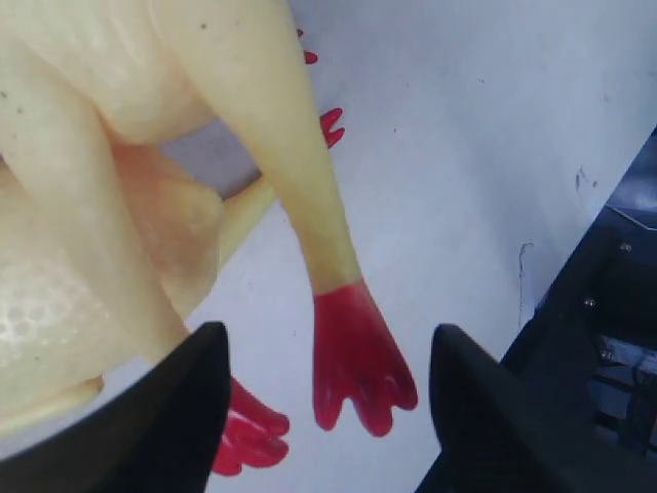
closer to camera: the point at (92, 92) or the point at (259, 291)?
point at (92, 92)

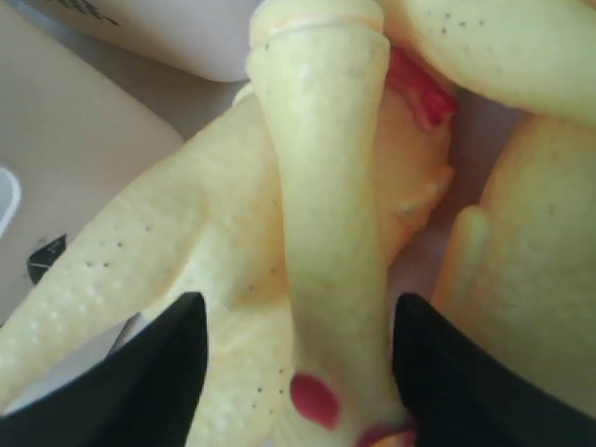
closer to camera: the point at (186, 384) or the point at (54, 323)?
point at (186, 384)

